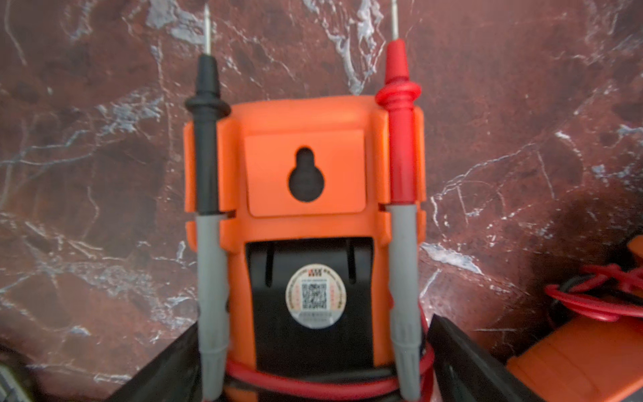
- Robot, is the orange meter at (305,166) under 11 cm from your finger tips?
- Yes.
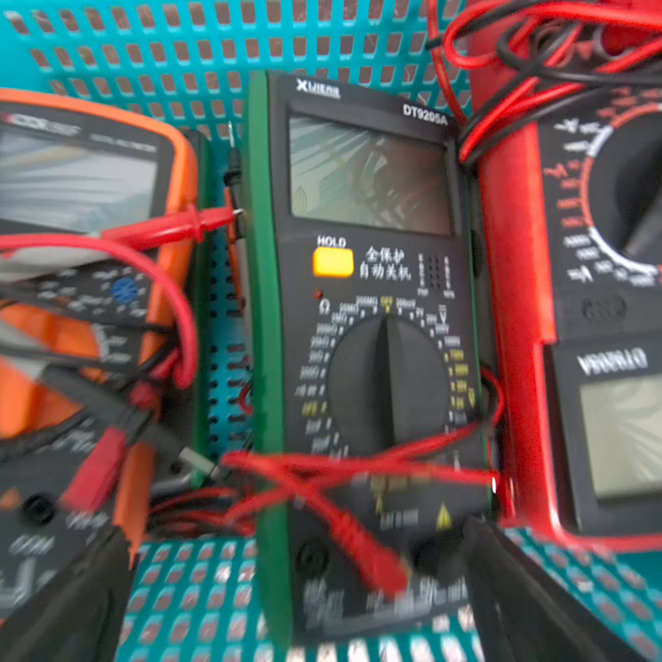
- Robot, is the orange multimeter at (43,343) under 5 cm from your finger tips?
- No.
